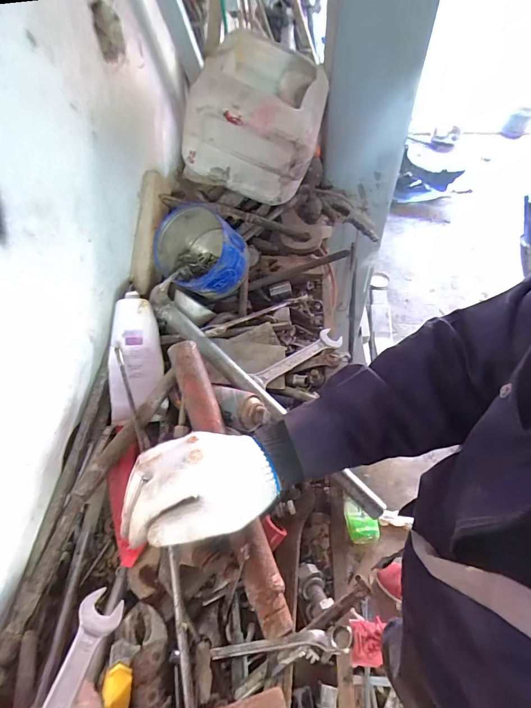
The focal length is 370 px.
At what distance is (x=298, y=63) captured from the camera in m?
0.718

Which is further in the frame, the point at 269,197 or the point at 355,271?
the point at 355,271

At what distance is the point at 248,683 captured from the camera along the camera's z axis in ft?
1.205

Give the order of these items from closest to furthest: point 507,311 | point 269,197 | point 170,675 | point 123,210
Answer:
point 507,311
point 170,675
point 123,210
point 269,197

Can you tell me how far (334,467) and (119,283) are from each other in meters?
0.438

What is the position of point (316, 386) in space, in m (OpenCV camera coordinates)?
(0.085, 0.053, 0.610)

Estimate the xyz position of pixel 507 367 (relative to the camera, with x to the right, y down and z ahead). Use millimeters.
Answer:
(213, 12, 325)

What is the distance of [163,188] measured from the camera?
2.375 ft

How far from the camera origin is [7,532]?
1.287 ft

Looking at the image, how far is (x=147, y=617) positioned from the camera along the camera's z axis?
0.383 metres

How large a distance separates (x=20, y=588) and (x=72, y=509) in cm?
8.5

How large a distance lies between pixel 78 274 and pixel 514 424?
1.677 ft

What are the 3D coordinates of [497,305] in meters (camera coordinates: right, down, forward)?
(0.218, -0.046, 0.347)

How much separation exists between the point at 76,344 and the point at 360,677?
1272mm

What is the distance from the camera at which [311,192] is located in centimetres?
80.7

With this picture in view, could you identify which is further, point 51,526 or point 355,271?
point 355,271

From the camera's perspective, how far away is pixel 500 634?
23.4cm

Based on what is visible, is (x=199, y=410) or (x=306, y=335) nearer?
(x=199, y=410)

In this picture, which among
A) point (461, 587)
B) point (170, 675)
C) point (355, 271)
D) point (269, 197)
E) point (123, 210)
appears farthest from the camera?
point (355, 271)

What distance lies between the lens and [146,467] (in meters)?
0.339

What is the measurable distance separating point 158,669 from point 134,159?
73.5 centimetres

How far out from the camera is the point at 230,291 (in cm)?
66.6

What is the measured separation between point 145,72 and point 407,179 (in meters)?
2.250
